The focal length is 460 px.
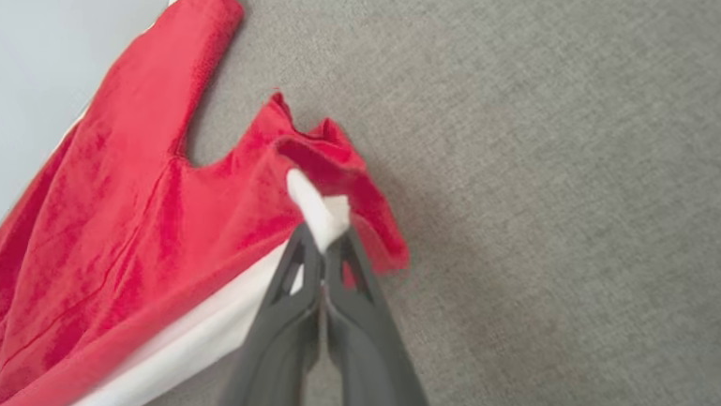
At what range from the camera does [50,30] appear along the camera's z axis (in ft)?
1.884

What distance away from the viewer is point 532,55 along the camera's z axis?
0.156 m

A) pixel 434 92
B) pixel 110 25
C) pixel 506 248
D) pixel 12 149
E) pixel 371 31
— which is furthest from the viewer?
pixel 12 149

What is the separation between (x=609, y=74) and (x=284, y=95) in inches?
5.61

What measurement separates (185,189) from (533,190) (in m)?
0.181

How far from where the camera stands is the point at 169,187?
0.817 feet

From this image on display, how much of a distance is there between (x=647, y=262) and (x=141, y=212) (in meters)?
0.247

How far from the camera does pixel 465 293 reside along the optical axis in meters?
0.148

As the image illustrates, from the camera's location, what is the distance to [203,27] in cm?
27.8

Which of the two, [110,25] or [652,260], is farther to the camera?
[110,25]

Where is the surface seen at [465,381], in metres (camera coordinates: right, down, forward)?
(0.033, 0.055, 0.141)

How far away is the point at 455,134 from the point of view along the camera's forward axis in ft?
0.543

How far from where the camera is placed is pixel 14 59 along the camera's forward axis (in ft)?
1.934

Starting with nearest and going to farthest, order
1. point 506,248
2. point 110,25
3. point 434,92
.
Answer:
point 506,248, point 434,92, point 110,25

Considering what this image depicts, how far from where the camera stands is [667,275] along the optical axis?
0.395ft

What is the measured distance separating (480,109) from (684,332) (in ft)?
0.294

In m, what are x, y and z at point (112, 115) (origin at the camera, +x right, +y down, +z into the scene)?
(-0.178, -0.063, 0.324)

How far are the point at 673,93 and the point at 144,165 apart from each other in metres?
0.264

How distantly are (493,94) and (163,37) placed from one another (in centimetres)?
25.3

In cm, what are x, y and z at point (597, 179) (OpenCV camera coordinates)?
(6.9, -0.7, 13.5)

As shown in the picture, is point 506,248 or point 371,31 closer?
point 506,248

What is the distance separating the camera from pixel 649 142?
12.9 centimetres

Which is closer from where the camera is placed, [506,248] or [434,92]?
[506,248]
